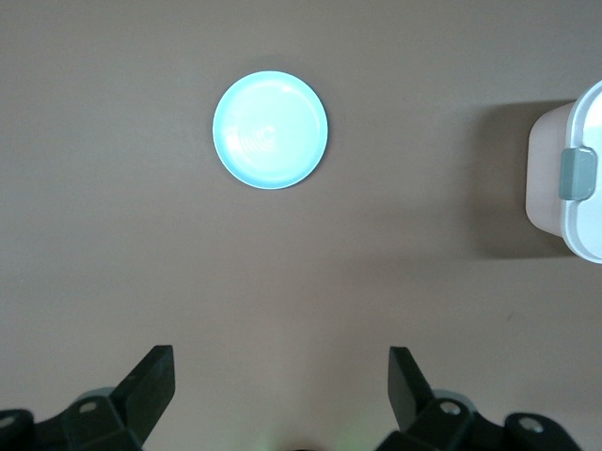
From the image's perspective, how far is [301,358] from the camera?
66.9 centimetres

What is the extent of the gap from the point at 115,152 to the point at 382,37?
18.89 inches

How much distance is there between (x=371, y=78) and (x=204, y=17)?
283 mm

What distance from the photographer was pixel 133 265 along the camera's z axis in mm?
648

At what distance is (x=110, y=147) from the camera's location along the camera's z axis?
61.4cm

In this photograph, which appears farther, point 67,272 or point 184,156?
point 67,272

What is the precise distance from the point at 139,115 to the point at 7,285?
1.316 ft

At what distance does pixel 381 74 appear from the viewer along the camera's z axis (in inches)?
22.94

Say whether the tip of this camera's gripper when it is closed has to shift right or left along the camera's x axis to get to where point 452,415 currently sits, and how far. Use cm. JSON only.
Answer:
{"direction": "right", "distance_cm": 5.2}

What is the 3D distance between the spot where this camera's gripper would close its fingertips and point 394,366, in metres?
0.052

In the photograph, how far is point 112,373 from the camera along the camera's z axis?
0.685 m

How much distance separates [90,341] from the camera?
67.5cm

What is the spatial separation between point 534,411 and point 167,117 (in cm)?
84.3

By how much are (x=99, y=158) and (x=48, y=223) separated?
153 mm

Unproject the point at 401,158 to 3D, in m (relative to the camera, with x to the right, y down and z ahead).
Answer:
(0.161, -0.118, 0.604)

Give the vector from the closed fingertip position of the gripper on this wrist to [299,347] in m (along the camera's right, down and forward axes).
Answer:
(0.002, 0.153, 0.501)

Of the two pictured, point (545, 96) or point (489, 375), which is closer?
point (545, 96)

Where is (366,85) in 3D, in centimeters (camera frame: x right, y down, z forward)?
(10.1, -23.2, 58.6)

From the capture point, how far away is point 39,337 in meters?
0.677

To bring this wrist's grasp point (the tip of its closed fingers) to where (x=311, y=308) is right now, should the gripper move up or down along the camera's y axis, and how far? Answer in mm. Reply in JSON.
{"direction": "down", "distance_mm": 79}

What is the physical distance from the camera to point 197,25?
0.579 m

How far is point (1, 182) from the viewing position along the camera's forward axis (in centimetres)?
63.0

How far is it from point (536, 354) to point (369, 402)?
316 mm

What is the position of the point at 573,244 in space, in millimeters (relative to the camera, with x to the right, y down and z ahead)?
(351, 20, 470)

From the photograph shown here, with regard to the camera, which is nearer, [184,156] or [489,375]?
[184,156]

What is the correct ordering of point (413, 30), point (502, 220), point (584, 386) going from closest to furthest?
point (413, 30) < point (502, 220) < point (584, 386)

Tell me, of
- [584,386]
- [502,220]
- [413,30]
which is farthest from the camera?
[584,386]
